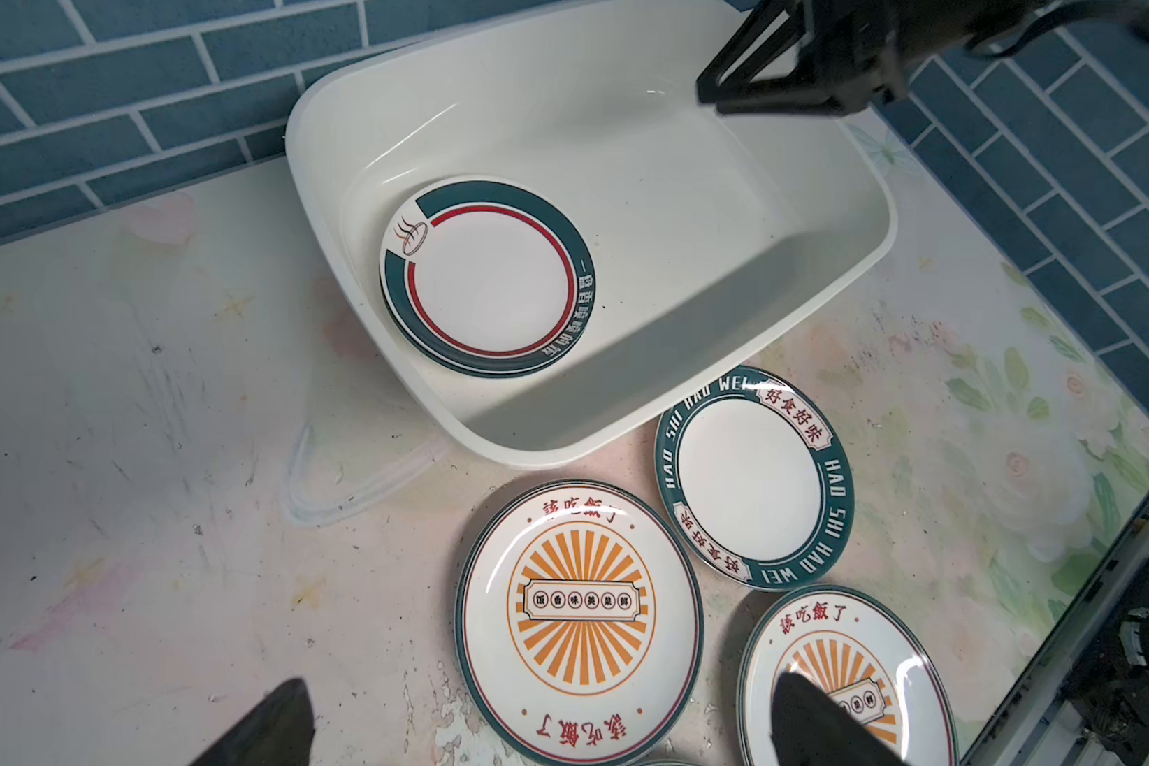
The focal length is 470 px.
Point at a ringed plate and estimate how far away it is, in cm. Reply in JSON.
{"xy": [830, 634], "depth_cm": 37.3}
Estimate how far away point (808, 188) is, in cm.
46.5
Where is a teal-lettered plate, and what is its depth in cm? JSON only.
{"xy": [485, 258], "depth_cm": 39.8}
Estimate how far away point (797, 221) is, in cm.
48.4
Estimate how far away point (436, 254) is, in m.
0.389
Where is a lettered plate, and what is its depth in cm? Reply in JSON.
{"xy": [579, 605], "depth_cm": 34.5}
